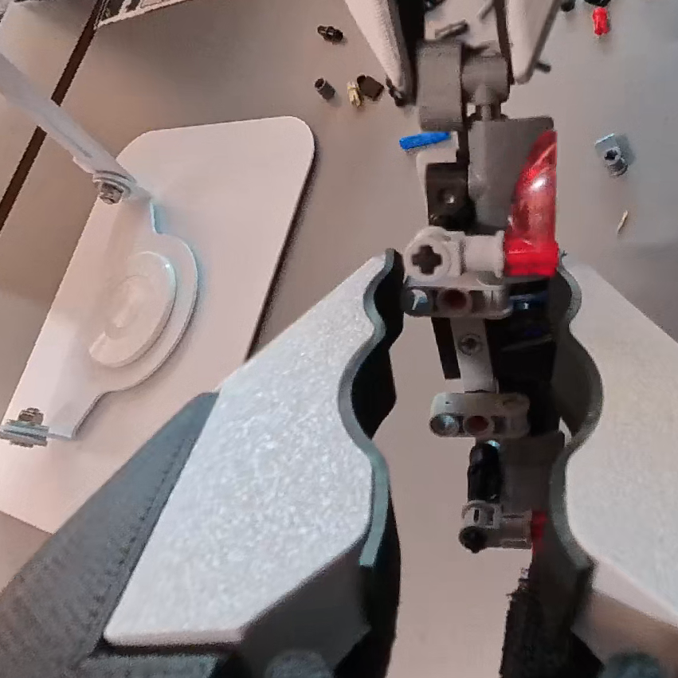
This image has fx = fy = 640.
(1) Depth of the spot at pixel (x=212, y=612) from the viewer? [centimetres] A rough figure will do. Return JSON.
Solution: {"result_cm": 7}
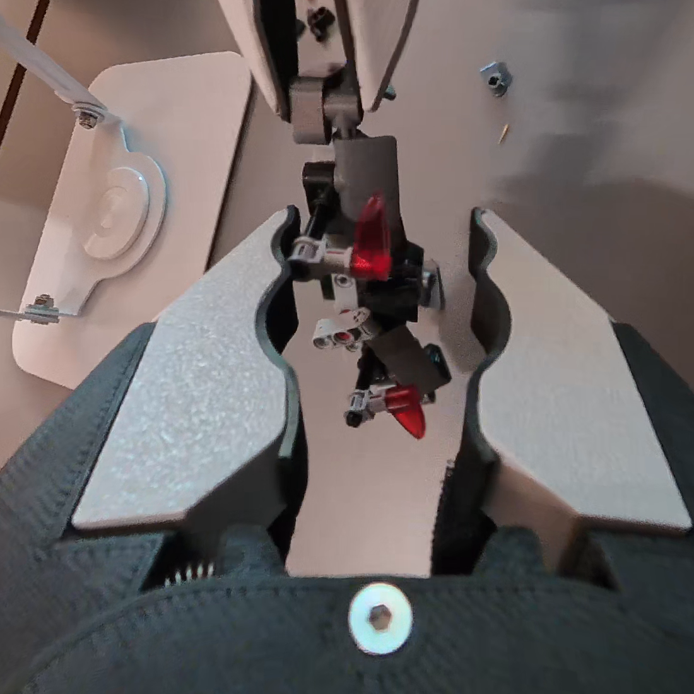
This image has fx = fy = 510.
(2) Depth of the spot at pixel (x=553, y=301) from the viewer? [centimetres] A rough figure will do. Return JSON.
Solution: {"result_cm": 9}
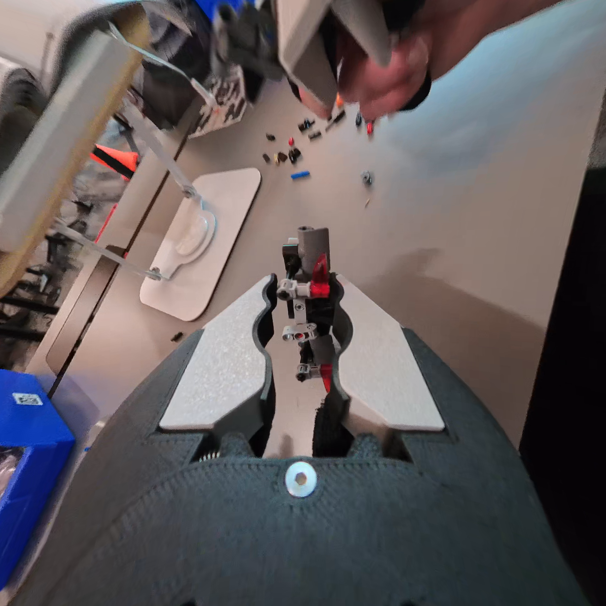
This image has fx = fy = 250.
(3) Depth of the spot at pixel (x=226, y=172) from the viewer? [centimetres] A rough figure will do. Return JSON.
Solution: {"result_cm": 39}
